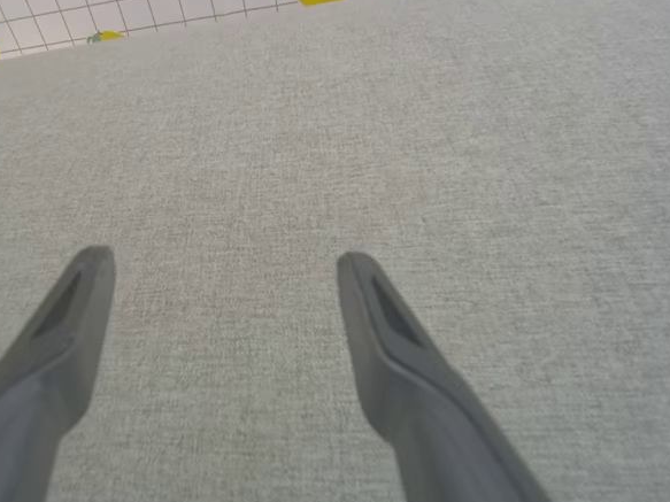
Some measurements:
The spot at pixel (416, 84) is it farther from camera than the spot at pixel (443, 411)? Yes
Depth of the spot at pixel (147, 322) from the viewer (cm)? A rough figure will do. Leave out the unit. 18
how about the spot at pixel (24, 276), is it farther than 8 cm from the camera Yes
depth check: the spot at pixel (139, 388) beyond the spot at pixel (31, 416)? Yes
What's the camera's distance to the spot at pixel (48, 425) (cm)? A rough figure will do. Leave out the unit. 7
